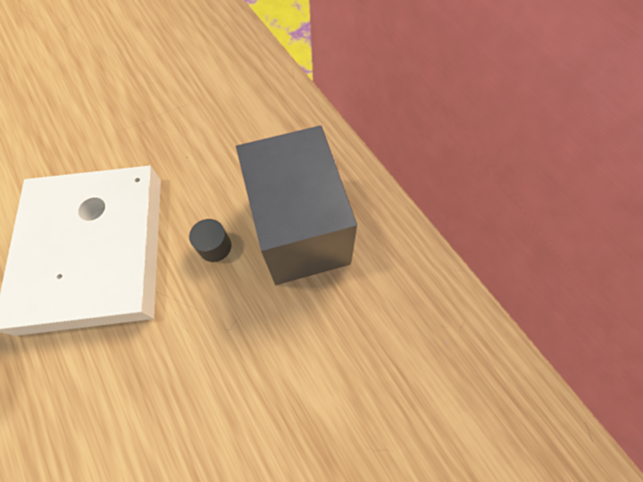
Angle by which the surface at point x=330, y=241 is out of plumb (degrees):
0°
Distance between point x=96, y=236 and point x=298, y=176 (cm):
16 centimeters
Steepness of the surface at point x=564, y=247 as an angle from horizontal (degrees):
90°
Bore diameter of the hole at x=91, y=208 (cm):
2 centimeters
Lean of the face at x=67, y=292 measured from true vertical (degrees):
90°
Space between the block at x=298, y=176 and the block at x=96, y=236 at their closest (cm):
8 centimeters
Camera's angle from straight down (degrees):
24°
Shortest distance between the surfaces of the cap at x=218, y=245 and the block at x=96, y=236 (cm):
3 centimeters
